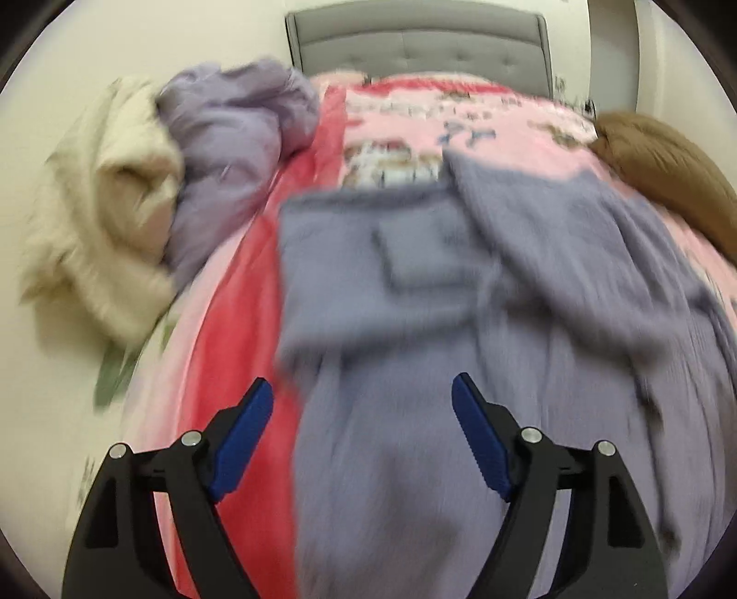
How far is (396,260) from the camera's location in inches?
8.58

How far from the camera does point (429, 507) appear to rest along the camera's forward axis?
11.4 cm

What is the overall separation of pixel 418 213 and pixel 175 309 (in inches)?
10.94

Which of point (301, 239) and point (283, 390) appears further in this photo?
point (301, 239)

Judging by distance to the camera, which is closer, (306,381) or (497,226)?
(306,381)

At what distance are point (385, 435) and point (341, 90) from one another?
1239mm

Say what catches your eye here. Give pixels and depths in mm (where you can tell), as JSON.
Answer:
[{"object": "headboard", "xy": [414, 41]}, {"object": "sweater", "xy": [414, 322], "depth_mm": 184}]

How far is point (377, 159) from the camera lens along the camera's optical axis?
0.412 metres

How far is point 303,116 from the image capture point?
39.6 cm

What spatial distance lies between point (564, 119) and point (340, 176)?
0.915 m

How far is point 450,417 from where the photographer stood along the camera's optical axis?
143mm

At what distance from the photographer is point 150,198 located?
202 mm

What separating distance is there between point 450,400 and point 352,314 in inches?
3.29

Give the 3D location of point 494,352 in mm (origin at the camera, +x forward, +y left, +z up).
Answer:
(162, -80, -26)

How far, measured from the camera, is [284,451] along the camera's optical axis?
0.494 ft

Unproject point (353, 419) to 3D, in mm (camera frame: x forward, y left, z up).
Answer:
(147, 6, -59)

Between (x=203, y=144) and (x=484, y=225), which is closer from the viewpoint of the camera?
(x=484, y=225)

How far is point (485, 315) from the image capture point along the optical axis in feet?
0.586
